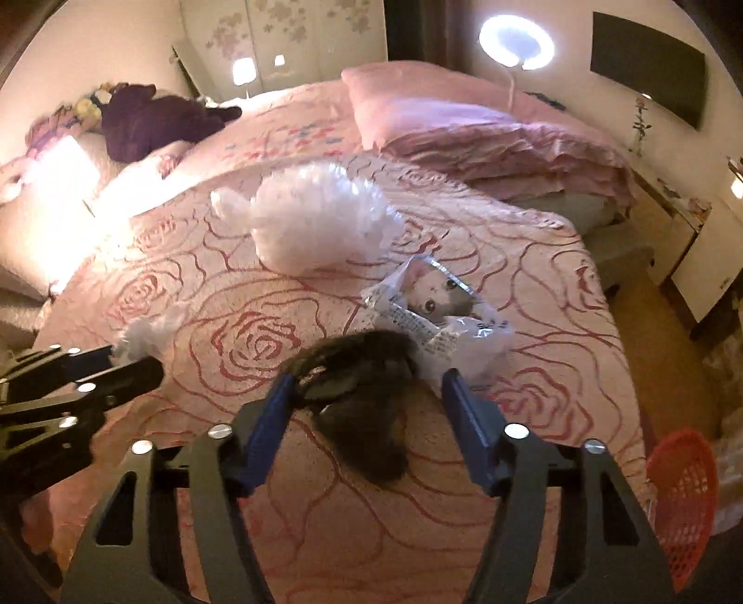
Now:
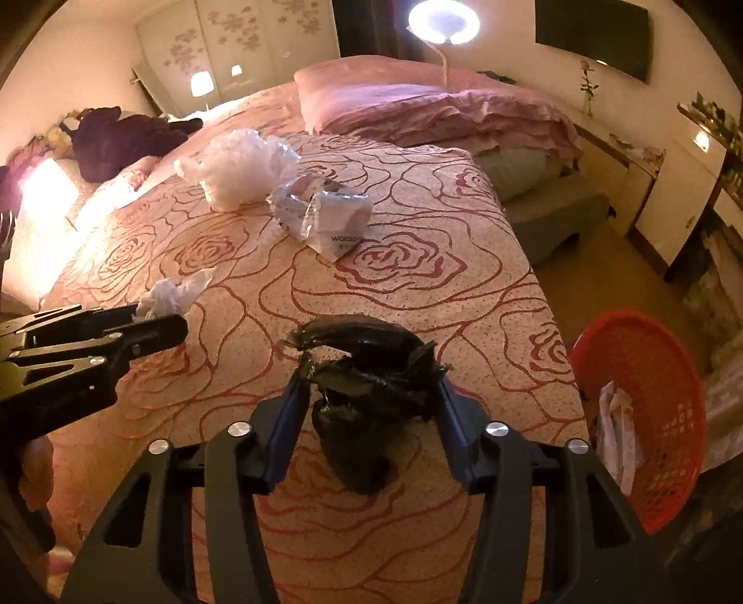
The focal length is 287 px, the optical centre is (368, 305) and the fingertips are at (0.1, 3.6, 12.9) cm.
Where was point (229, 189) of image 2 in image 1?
[291, 249]
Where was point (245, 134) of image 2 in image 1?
[328, 176]
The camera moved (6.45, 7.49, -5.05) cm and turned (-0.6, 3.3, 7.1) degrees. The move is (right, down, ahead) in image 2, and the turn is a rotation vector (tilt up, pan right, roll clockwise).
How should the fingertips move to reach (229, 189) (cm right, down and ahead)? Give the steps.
In image 1: (291, 249)
Lens distortion: too large to triangulate
Estimated depth ≈ 21.9 cm
Right of the camera ≈ -12.5 cm
Down from the camera ≈ -10.4 cm
Offset = (right, down, depth) − fingertips = (-12.5, -10.4, 21.9) − (0.1, 3.6, 12.9) = (-12.6, -14.0, 9.0) cm
Between the fingers? no
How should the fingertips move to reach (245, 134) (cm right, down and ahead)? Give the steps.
In image 1: (328, 176)
Lens distortion: too large to triangulate
Estimated depth ≈ 19.2 cm
Right of the camera ≈ -10.3 cm
Down from the camera ≈ -14.3 cm
Offset = (right, down, depth) − fingertips = (-10.3, -14.3, 19.2) − (0.1, 3.6, 12.9) = (-10.4, -17.9, 6.3) cm
Between the fingers? no
